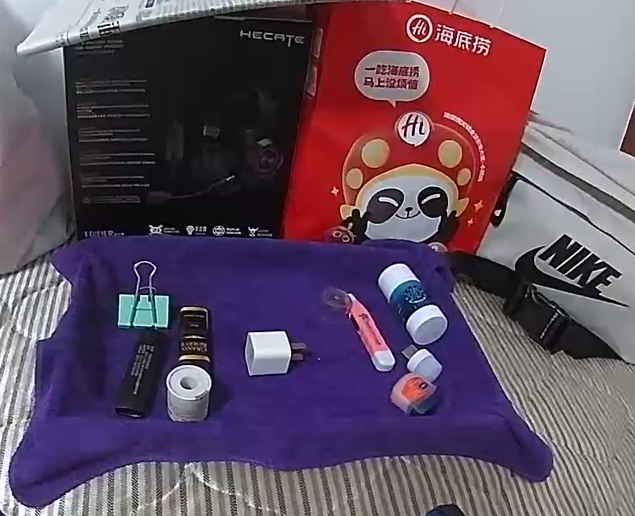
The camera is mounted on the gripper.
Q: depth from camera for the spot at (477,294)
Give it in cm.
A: ~54.4 cm
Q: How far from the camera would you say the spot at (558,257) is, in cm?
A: ~51.5 cm
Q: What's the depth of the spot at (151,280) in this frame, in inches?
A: ~16.8 in
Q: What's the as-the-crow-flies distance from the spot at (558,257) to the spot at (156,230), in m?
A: ~0.435 m
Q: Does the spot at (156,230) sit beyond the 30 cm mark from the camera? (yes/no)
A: Yes
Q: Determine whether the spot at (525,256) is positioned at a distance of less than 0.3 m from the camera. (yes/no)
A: No
